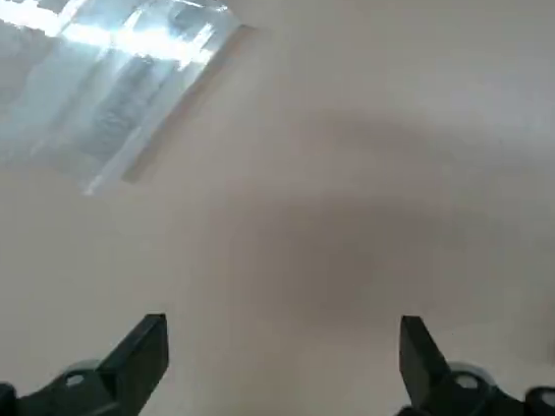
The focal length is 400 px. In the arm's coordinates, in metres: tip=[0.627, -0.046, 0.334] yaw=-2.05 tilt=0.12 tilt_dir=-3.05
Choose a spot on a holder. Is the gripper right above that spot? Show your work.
Holder: pixel (102, 66)
Where the gripper would land: (286, 172)
Gap right in the picture ~ -0.194 m
Gap up in the picture ~ 0.124 m
Picture right, in the arm's axes = (cos(yaw), sin(yaw)) = (cos(-2.05), sin(-2.05)) = (-0.461, -0.887)
Picture up, in the arm's axes = (-sin(yaw), cos(yaw)) = (0.887, -0.461)
Move = gap right * picture right + gap up * picture up = -0.194 * (-0.461, -0.887) + 0.124 * (0.887, -0.461) = (0.199, 0.115) m
New position = tip + move = (0.627, -0.046) + (0.199, 0.115) = (0.826, 0.069) m
Distance to move = sqrt(0.199**2 + 0.115**2) = 0.230 m
Lined up (within 0.02 m)? 0.230 >= 0.02, so no
